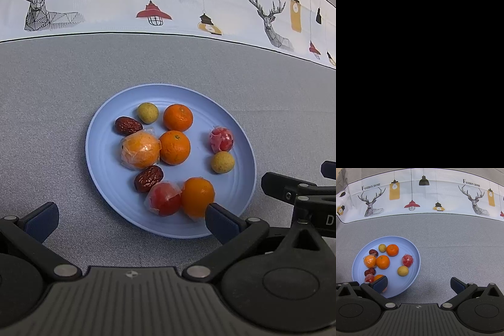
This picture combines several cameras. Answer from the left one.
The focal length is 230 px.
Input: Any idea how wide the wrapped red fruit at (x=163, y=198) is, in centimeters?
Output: 3.4 cm wide.
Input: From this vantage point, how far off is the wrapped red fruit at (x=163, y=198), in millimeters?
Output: Close to 209 mm.
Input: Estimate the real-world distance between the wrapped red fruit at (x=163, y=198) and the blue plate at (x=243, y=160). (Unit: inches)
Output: ~4.9 in
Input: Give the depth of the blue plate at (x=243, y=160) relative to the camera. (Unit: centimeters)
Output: Its depth is about 26.1 cm.
